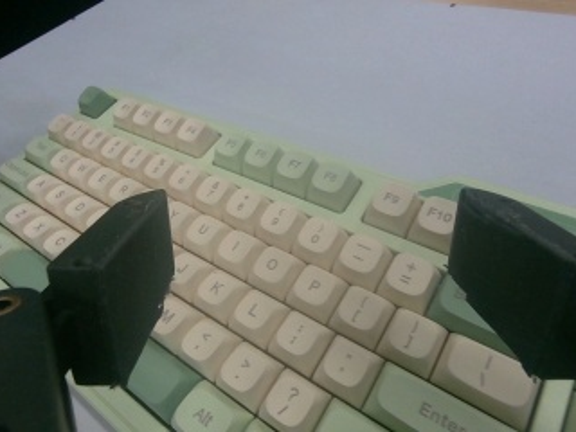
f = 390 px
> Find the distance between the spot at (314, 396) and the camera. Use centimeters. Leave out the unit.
12.2
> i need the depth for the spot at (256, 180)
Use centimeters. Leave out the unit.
18.9
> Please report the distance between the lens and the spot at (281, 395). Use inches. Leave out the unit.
4.9
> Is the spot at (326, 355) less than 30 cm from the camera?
yep
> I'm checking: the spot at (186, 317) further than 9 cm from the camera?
yep
